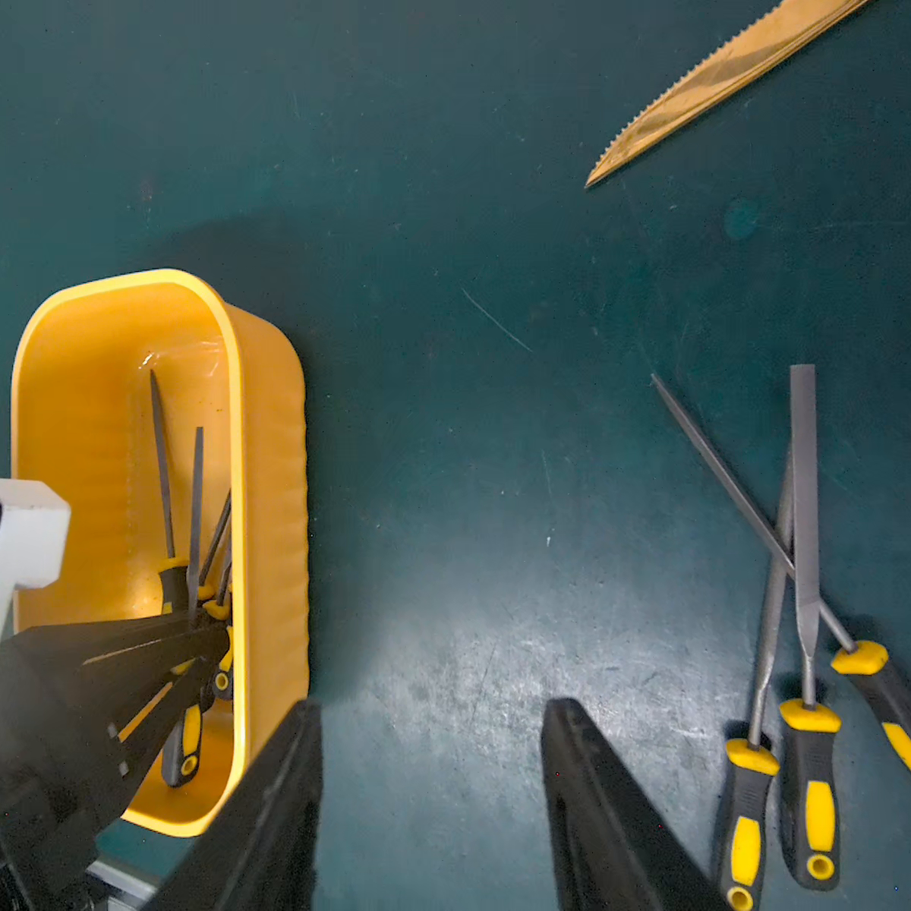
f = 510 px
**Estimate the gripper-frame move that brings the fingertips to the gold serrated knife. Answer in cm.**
Right 13.7 cm, up 13.1 cm, forward 19.5 cm

